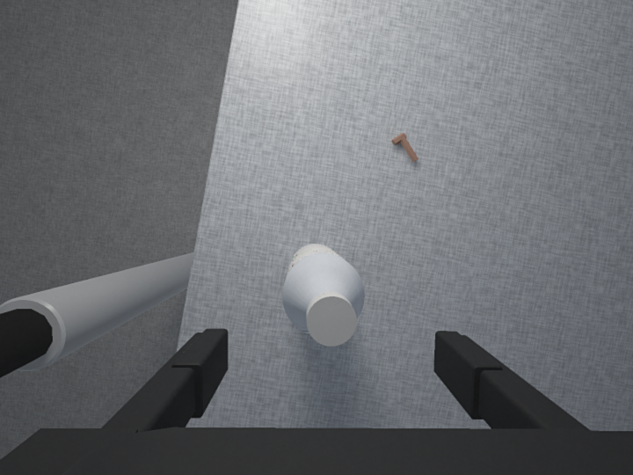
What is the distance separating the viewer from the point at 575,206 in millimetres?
410

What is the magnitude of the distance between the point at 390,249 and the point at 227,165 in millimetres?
234

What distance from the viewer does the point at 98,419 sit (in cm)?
114.7

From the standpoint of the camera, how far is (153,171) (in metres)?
1.120

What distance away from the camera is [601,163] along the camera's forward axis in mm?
409

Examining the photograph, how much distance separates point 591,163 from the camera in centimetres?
40.8

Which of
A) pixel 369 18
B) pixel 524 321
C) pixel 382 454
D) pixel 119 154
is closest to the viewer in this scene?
pixel 382 454

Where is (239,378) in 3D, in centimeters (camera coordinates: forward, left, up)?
(39.7, 9.9, -18.3)

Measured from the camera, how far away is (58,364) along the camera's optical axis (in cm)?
113.2

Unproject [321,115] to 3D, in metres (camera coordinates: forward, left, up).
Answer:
(0.388, -0.006, 0.154)

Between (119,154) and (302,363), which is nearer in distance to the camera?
(302,363)

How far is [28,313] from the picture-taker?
35.1cm

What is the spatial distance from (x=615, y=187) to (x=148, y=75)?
4.358 ft

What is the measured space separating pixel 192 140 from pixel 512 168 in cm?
104.6

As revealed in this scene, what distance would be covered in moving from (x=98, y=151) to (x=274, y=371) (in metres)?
1.129

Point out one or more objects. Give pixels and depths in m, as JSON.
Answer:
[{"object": "hex key", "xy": [405, 145], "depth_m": 0.388}, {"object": "bottle", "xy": [327, 307], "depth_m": 0.182}]

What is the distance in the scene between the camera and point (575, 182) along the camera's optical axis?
0.409 m

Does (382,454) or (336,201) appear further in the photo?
(336,201)
